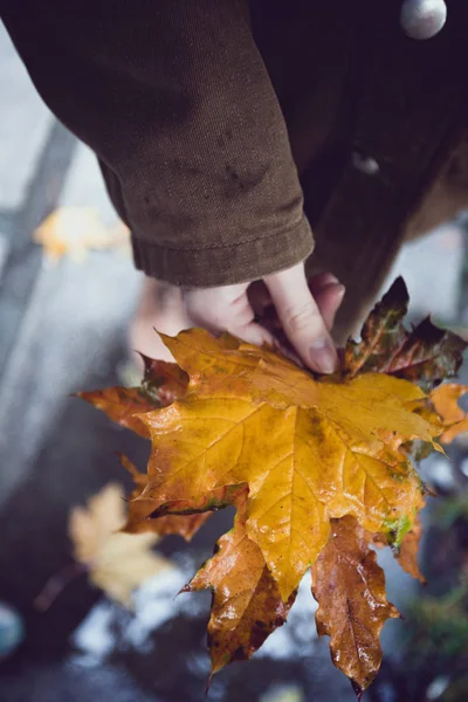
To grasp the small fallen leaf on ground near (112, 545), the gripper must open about 11.7 cm.
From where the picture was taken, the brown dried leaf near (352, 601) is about 48.6 cm away.
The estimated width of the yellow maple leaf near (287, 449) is 17.4 cm.
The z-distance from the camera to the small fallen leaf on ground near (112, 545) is 90.2 cm.
